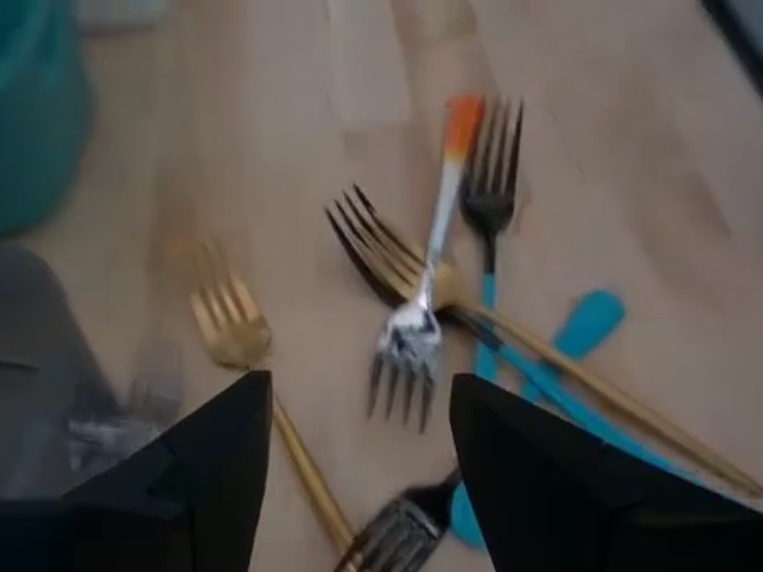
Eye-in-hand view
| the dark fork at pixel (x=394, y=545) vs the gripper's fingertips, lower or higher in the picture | lower |
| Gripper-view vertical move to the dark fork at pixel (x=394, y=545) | down |
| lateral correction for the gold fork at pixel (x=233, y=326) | left |
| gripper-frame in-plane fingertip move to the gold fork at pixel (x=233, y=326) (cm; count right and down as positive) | [-4.8, +3.2] |
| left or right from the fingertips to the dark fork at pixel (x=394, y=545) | right |
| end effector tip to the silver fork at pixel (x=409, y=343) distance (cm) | 12.5 |
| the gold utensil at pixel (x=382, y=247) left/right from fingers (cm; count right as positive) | +1.7 |
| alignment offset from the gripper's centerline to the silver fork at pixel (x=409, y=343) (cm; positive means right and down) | [+2.7, +3.7] |
